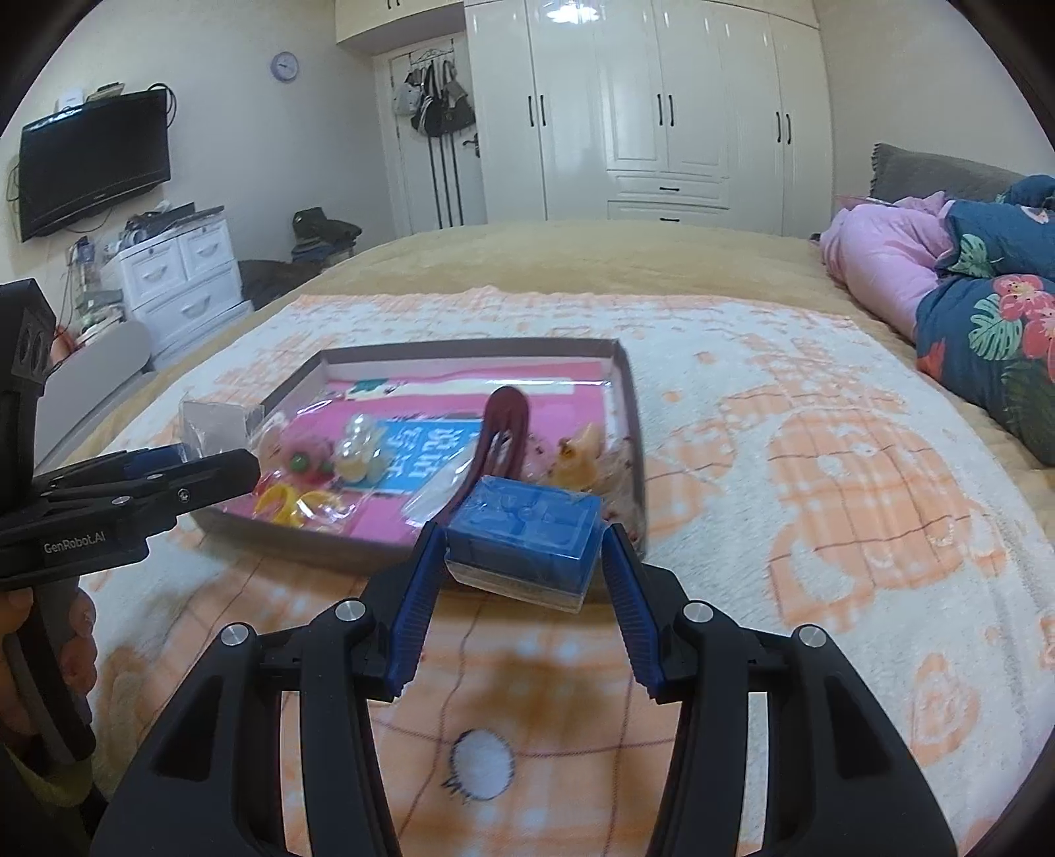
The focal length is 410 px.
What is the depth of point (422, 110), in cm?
232.9
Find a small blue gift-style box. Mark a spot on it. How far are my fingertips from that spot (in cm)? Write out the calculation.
Where the fingertips would meet: at (527, 544), depth ≈ 12.9 cm
Small blue gift-style box: at (527, 534), depth ≈ 11.0 cm
Ahead = object depth - fingertip depth = 11.0 - 12.9 = -1.9 cm
Right of the fingertips ≈ 0.0 cm
Down from the fingertips ≈ -0.8 cm
Total distance = sqrt(ahead^2 + right^2 + down^2) = sqrt((-1.9)^2 + 0.0^2 + (-0.8)^2) = 2.1 cm
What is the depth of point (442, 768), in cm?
11.6
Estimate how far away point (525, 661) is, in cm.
15.9
